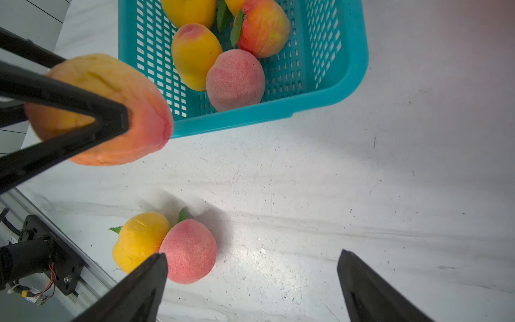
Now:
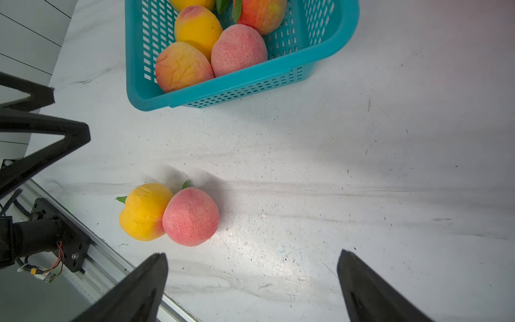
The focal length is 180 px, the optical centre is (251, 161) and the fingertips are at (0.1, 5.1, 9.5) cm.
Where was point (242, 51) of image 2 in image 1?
[238, 80]
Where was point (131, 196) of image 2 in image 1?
[125, 230]
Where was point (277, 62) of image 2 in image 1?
[279, 104]
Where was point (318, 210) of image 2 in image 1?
[319, 248]
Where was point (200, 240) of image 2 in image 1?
[197, 278]
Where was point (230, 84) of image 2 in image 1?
[230, 121]
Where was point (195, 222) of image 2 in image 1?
[192, 262]
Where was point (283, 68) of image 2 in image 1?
[285, 114]
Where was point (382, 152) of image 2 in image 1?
[386, 193]
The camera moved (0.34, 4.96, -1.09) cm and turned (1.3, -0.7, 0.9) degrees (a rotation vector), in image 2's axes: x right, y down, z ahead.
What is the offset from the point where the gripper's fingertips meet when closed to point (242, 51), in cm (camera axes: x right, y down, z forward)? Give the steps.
In image 1: (238, 80)
Lens distortion: small, but non-square pixels can throw off triangulation
Estimated depth ≈ 22.8 cm
Right of the camera ≈ -1.2 cm
Down from the camera ≈ -12.9 cm
Offset = (right, down, depth) - fingertips = (-1.2, -12.9, 22.8) - (0.1, 5.1, 9.5) = (-1.3, -18.0, 13.3) cm
Between the fingers? no
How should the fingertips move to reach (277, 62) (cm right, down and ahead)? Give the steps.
In image 1: (279, 104)
Lens distortion: small
Without the rotation = (279, 104) rotated by (-1.3, 0.7, -0.9) degrees = (280, 108)
Disparity in y = 108 - 62 = 46 px
Pixels from centre = 108 - 161 = -53 px
Depth = (focal length * move down - pixels from centre * move ahead) / disparity = (180 * 4.96 - (-53) * (-1.09)) / 46 = (892.8 - 57.77) / 46 = 835.03 / 46 = 18.2 cm
Right of the camera ≈ 2.6 cm
Down from the camera ≈ -9.3 cm
Offset = (right, down, depth) - fingertips = (2.6, -9.3, 18.2) - (0.1, 5.1, 9.5) = (2.5, -14.4, 8.7) cm
Between the fingers? no
